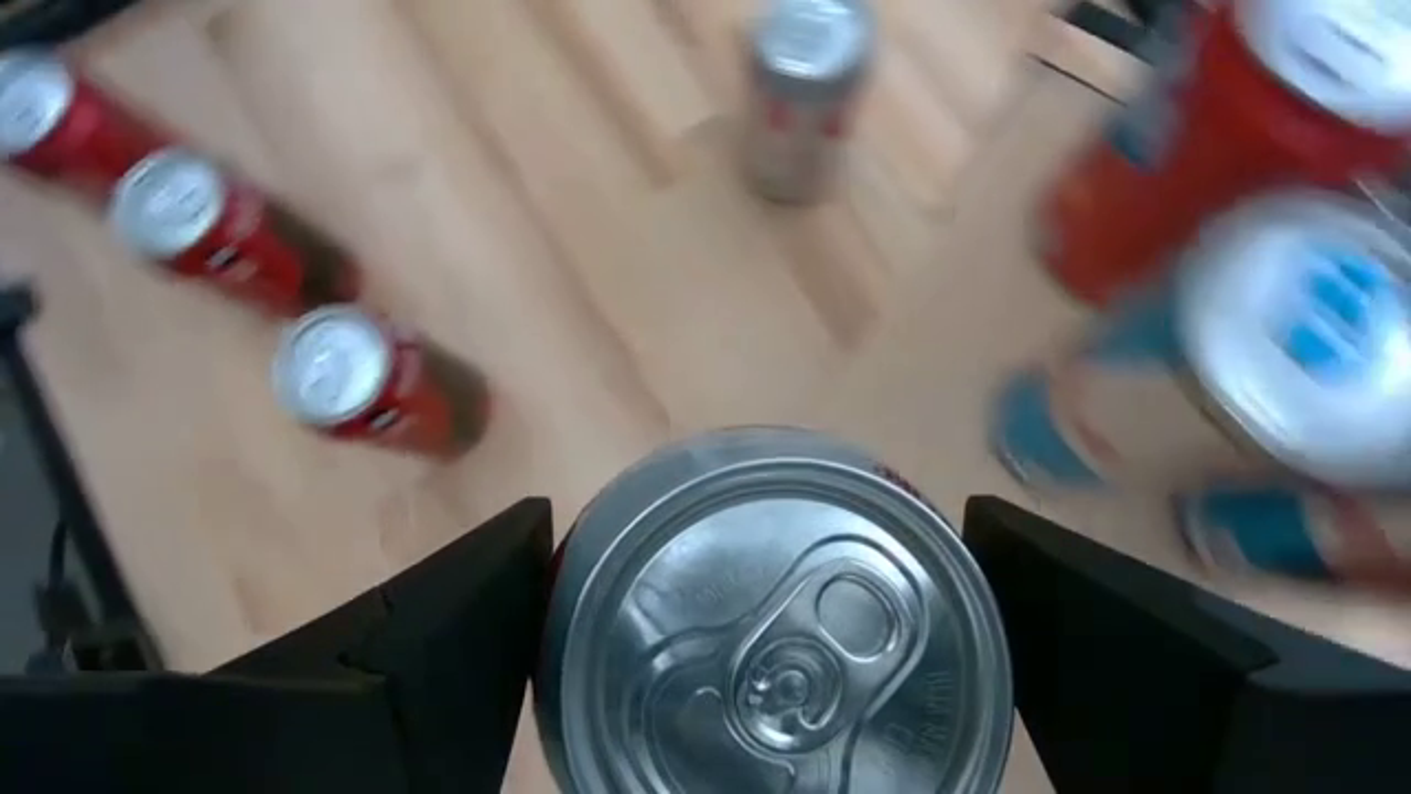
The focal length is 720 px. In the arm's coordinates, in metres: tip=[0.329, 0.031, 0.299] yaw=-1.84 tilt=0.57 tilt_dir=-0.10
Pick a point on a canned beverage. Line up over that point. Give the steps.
Canned beverage: pixel (772, 618)
Going straight down, the gripper lands at: (767, 523)
Error right in the picture ≈ 0.001 m
Error up in the picture ≈ -0.012 m
Picture right, in the arm's axes = (cos(yaw), sin(yaw)) = (cos(-1.84), sin(-1.84)) = (-0.266, -0.964)
Picture up, in the arm's axes = (-sin(yaw), cos(yaw)) = (0.964, -0.266)
Move = error right · picture right + error up · picture up = 0.001 · (-0.266, -0.964) + (-0.012) · (0.964, -0.266) = (-0.012, 0.002) m
Goal = tip + move = (0.329, 0.031) + (-0.012, 0.002) = (0.317, 0.033) m
Distance to move = √((-0.012)² + 0.002²) = 0.012 m
Lined up to begin with (within 0.02 m)? 0.012 < 0.02, so yes
